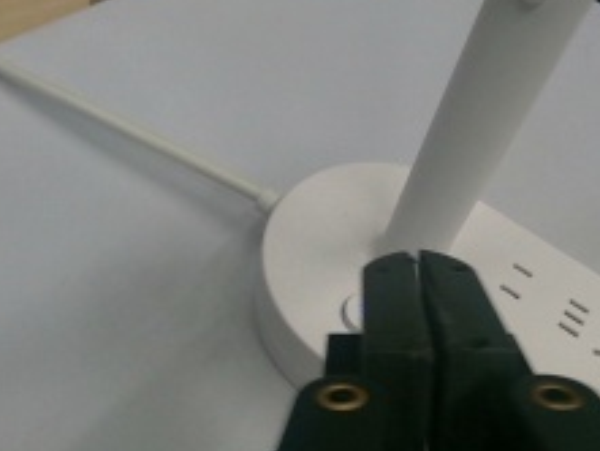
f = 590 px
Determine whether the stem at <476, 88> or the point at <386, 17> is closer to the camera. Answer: The stem at <476, 88>.
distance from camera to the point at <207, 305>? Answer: 22.1 cm.
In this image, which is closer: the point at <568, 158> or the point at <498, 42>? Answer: The point at <498, 42>.
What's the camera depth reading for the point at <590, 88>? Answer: 35.2 cm.
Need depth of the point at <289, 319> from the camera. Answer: 18.8 cm.
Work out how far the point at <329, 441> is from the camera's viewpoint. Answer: 6.1 cm.
